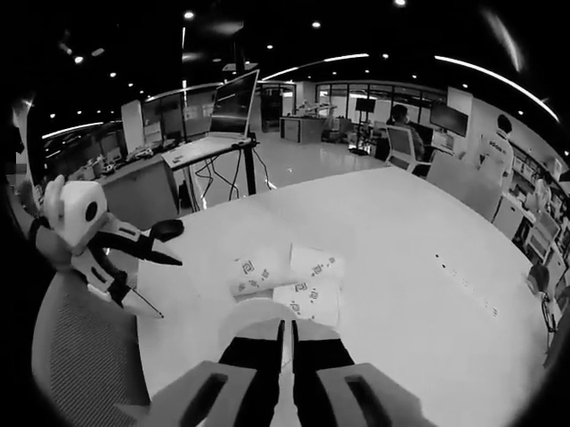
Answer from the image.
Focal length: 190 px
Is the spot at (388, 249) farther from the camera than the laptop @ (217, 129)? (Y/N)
N
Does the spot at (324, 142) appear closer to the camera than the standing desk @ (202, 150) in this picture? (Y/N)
N
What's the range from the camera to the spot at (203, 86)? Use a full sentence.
The spot at (203, 86) sits 399.2 cm from the camera.
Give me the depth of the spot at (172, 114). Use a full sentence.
The spot at (172, 114) has a depth from the camera of 398.5 cm.
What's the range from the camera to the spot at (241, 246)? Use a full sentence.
From the lens, the spot at (241, 246) is about 38.4 cm away.
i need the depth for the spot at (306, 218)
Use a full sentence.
Seen from the camera, the spot at (306, 218) lies at a depth of 46.7 cm.
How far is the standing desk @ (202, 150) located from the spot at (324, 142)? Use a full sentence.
The actual distance between the standing desk @ (202, 150) and the spot at (324, 142) is close to 471.9 cm.
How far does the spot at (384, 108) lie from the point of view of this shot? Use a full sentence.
The photo places the spot at (384, 108) at a depth of 362.3 cm.
